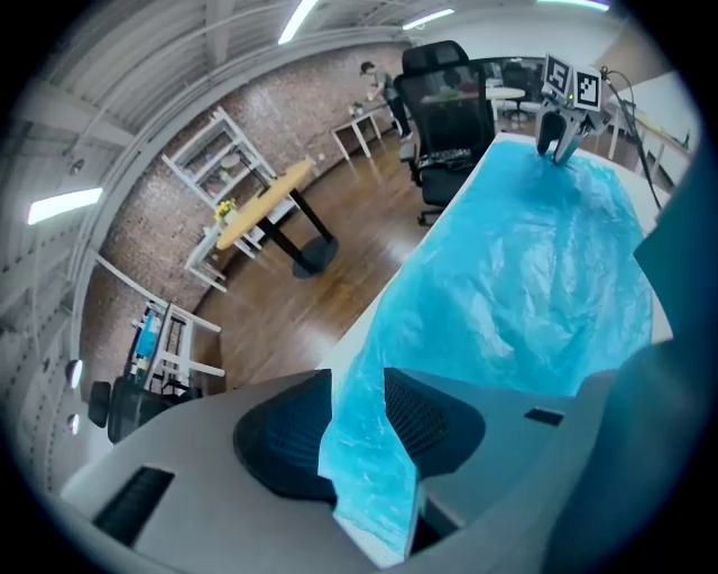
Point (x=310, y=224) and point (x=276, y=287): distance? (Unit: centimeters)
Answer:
Roughly 97 centimeters.
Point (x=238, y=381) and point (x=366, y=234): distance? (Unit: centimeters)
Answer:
Roughly 182 centimeters.
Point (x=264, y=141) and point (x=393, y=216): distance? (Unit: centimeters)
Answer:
Roughly 277 centimeters.
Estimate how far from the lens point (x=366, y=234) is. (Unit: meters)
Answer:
It's 1.51 meters away.
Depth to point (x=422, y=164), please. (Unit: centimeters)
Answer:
Close to 87 centimeters.
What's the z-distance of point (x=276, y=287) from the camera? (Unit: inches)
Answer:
Looks like 67 inches.
